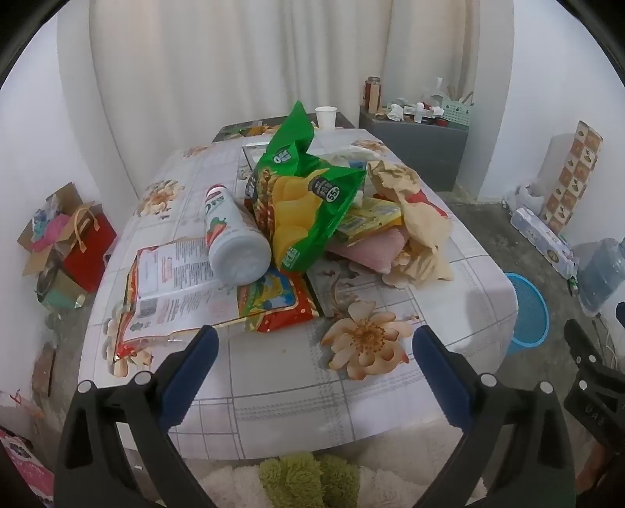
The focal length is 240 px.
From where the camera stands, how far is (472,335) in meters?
0.216

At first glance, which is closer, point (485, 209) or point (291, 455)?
point (291, 455)

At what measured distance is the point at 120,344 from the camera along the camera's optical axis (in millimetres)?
188

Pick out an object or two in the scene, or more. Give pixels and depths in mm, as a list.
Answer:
- printed leaflet (176, 281): 267 mm
- green crisp bag (301, 195): 204 mm
- white plastic bottle (234, 238): 217 mm

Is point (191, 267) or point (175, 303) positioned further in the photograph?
point (191, 267)

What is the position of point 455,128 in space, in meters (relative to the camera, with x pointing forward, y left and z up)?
(0.906, -0.720, 0.678)

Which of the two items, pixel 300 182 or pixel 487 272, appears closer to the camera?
pixel 300 182

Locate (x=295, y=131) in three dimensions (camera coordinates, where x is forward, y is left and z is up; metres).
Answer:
(0.241, 0.018, 0.149)

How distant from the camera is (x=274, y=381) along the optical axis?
19.9 centimetres

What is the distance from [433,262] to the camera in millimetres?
233

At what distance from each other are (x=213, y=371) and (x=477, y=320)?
290mm

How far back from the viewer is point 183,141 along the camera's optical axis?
949 millimetres

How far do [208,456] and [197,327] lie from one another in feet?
0.416

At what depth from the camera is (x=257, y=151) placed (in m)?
0.463

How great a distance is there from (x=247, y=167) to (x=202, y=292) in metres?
0.336

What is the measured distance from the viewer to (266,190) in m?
0.229

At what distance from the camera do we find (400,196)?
278 millimetres

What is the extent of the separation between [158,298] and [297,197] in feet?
0.665
